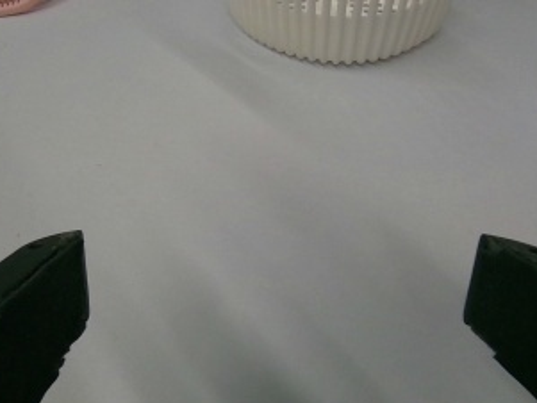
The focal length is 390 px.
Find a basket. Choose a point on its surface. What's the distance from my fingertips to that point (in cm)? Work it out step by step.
Where the fingertips would meet: pixel (267, 236), depth ≈ 11.2 cm
Basket: pixel (341, 29), depth ≈ 20.9 cm
Forward = object depth - fingertip depth = 20.9 - 11.2 = 9.7 cm
Right of the fingertips ≈ 4.8 cm
Down from the fingertips ≈ -10.6 cm
Total distance = √(forward² + right² + down²) = √(9.7² + 4.8² + (-10.6)²) = 15.1 cm
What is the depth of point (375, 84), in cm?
21.9
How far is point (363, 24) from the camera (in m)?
0.205
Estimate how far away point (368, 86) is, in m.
0.219
